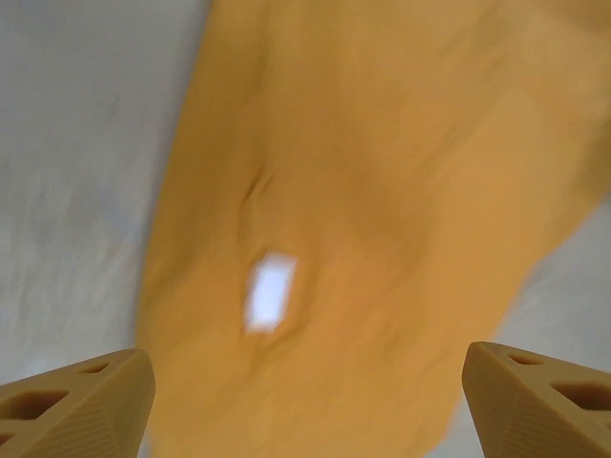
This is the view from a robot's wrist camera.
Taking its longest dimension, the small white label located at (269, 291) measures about 4.4 cm.
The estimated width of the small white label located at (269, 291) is 2.3 cm.
